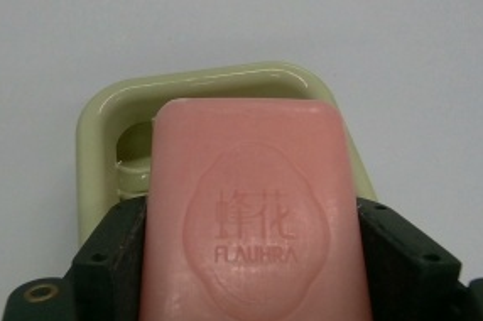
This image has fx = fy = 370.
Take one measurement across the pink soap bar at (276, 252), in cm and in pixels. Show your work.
Physical span ≈ 4.5 cm
Edge pixels: (146, 252), (360, 252)
Apparent span = 360 − 146 = 214 px
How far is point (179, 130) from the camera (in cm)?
8.3
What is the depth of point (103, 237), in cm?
7.5
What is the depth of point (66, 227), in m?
0.13
